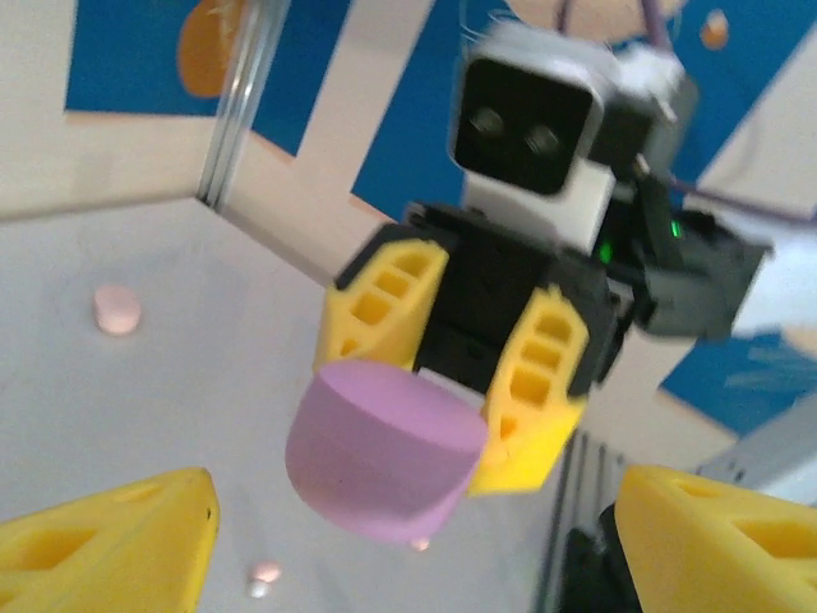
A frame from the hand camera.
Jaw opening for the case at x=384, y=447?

Approximately 0.036 metres

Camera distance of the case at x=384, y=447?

Approximately 0.089 metres

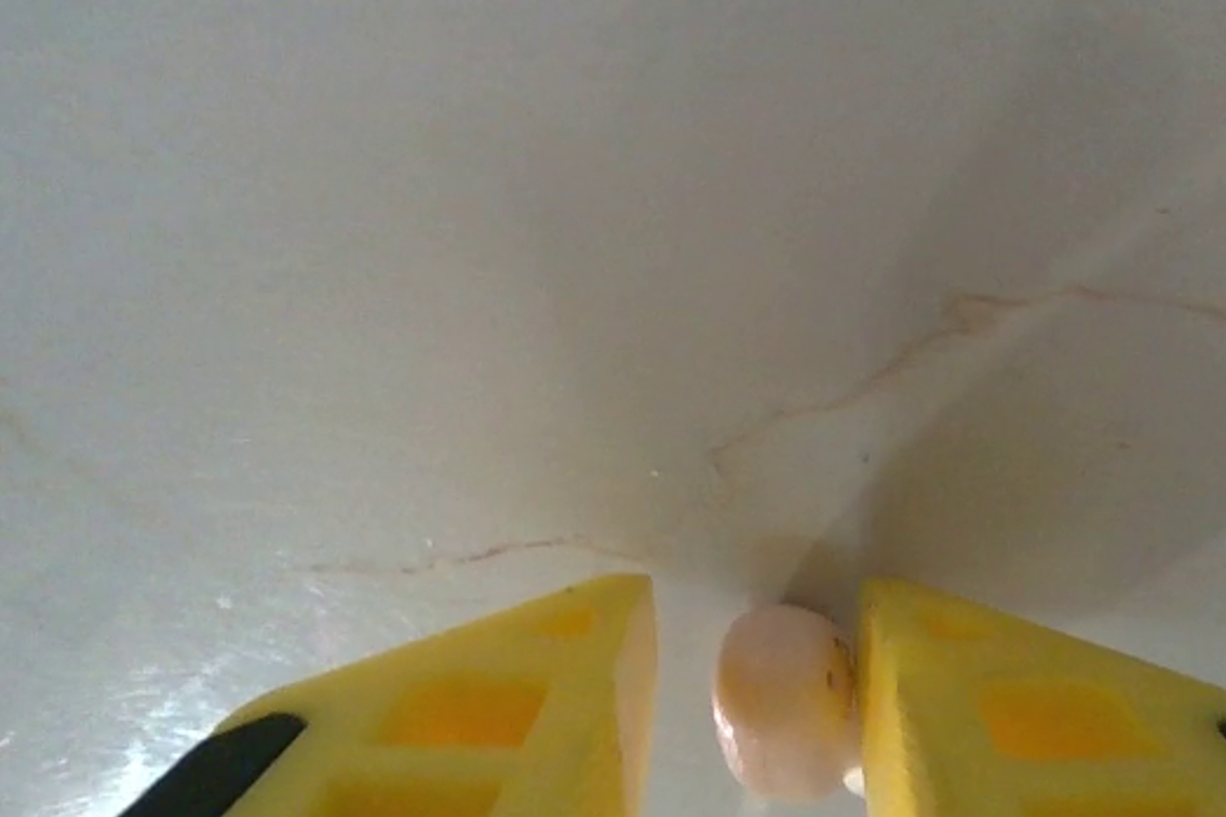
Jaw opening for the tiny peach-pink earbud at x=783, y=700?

Approximately 0.015 metres

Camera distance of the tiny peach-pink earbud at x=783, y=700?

Approximately 0.091 metres

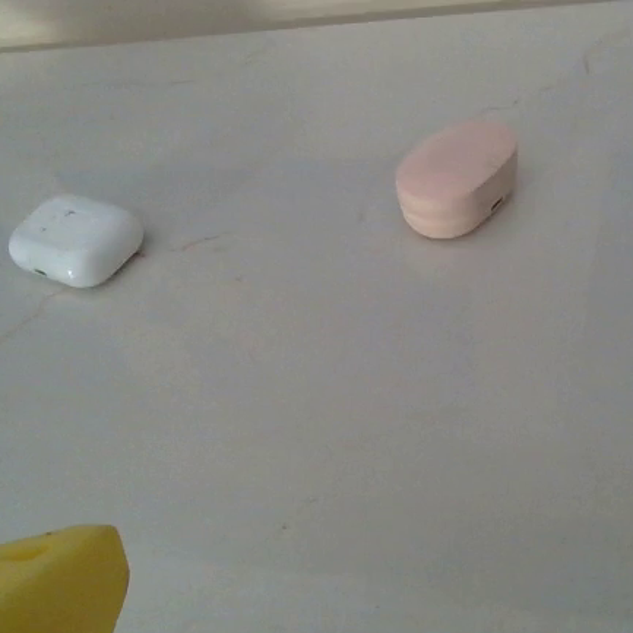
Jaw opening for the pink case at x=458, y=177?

Approximately 0.053 metres

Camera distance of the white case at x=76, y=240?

Approximately 0.251 metres

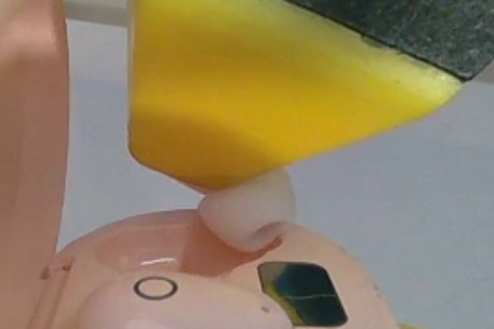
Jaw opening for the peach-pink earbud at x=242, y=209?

Approximately 0.011 metres

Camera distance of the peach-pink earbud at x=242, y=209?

Approximately 0.088 metres

